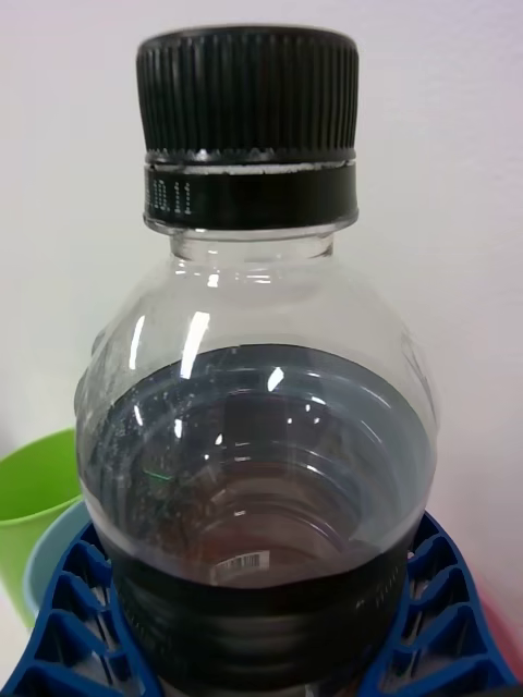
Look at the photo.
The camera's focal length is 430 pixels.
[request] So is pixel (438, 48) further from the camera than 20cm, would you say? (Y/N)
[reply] Y
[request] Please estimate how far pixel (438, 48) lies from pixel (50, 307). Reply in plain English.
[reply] As the crow flies, pixel (438, 48) to pixel (50, 307) is 48.8cm.
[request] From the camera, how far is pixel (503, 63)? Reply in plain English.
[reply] Pixel (503, 63) sits 30.1cm from the camera.
